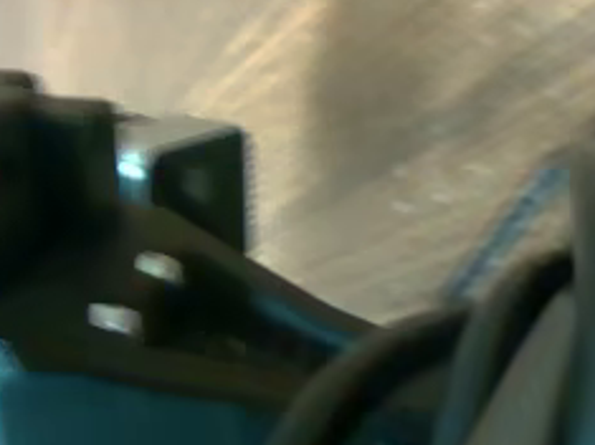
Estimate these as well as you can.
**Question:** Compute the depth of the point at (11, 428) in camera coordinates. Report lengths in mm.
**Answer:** 114 mm

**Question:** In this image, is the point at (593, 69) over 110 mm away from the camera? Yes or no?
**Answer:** Yes

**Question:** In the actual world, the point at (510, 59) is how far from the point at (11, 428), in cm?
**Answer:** 15.4 cm

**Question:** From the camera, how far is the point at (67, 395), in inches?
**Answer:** 4.5 in

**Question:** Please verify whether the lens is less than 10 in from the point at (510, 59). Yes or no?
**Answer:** Yes

